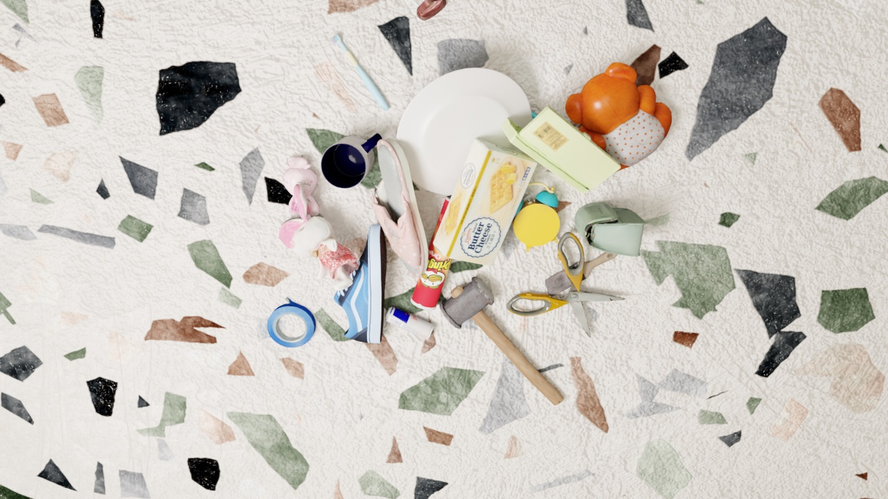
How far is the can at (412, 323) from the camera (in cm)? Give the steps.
Edge pixels: (387, 312), (431, 333)
True size parallel to the image plane ≈ 9.7 cm
Apparent size = √((431 - 387)² + (333 - 312)²) = 49 px
Focal length ≈ 640 px
Distance from the camera = focal length × true size / apparent size = 640 × 9.7 / 49 = 126.7 cm
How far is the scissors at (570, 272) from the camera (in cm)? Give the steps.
Edge pixels: (574, 234), (510, 312)
True size parallel to the image plane ≈ 19.1 cm
Apparent size = √((574 - 510)² + (312 - 234)²) = 101 px
Distance from the camera = focal length × true size / apparent size = 640 × 19.1 / 101 = 121.0 cm
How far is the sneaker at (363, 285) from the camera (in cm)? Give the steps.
Edge pixels: (372, 224), (366, 342)
True size parallel to the image plane ≈ 22.4 cm
Apparent size = √((372 - 366)² + (342 - 224)²) = 118 px
Distance from the camera = focal length × true size / apparent size = 640 × 22.4 / 118 = 121.5 cm
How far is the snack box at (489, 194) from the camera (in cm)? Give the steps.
Edge pixels: (506, 148), (458, 261)
True size parallel to the image plane ≈ 21.5 cm
Apparent size = √((506 - 458)² + (261 - 148)²) = 123 px
Distance from the camera = focal length × true size / apparent size = 640 × 21.5 / 123 = 111.9 cm
